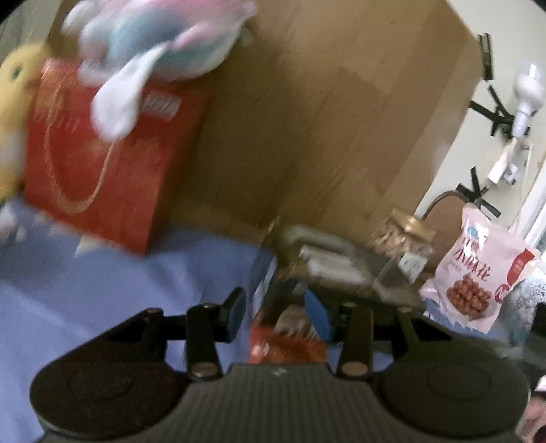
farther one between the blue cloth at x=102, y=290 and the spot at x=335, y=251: spot at x=335, y=251
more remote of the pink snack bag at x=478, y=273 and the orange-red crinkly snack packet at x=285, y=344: pink snack bag
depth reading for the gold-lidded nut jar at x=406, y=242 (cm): 37.5
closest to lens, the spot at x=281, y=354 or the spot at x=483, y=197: spot at x=281, y=354
